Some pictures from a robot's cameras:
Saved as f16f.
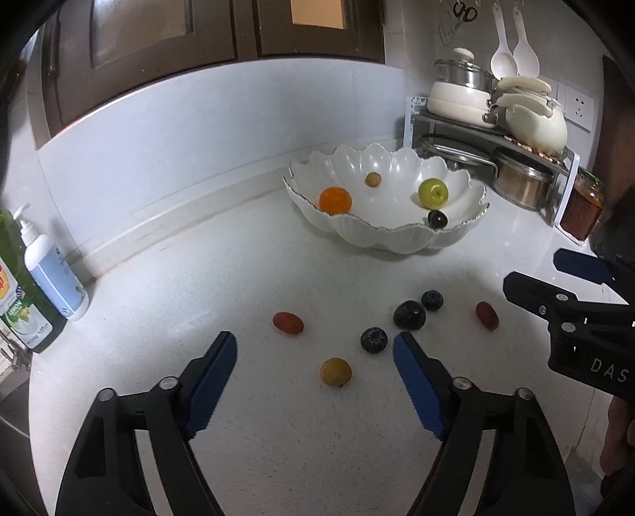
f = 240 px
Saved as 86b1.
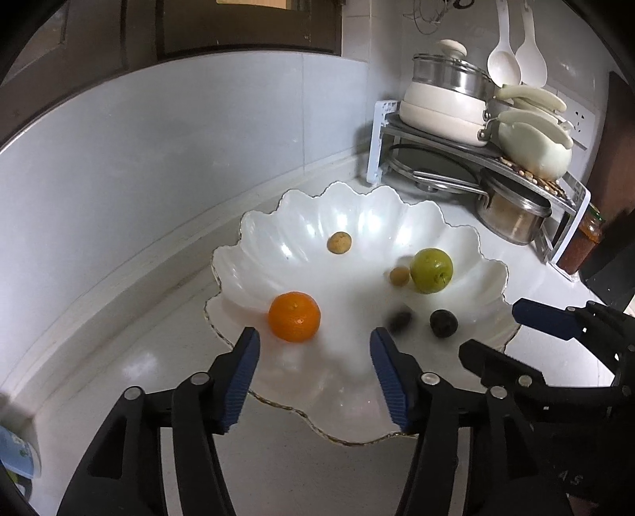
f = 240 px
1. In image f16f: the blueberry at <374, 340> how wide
2.2 centimetres
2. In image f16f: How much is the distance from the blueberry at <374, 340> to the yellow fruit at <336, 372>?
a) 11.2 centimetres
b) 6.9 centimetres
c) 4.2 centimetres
c)
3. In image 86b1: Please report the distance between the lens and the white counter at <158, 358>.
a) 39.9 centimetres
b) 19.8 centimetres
b)
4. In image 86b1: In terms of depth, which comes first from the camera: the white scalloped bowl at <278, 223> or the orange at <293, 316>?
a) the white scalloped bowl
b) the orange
b)
